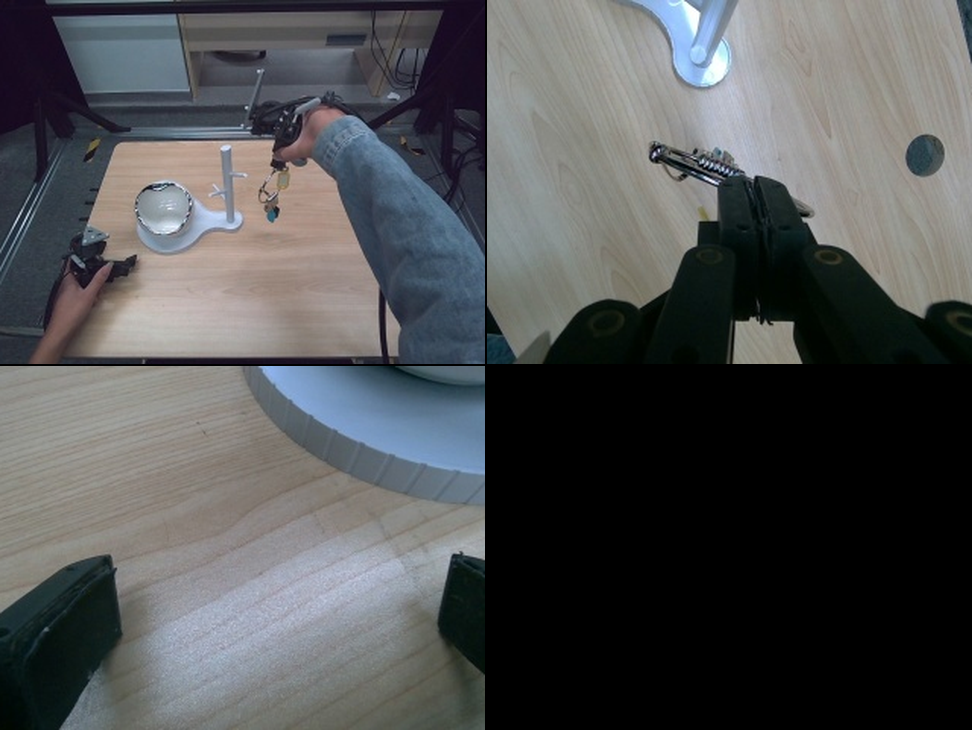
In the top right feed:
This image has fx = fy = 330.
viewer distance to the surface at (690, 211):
14.0 in
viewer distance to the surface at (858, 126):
14.8 in
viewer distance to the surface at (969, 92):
15.4 in
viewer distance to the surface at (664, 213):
13.9 in
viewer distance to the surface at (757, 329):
15.4 in
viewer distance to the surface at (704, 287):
2.4 in
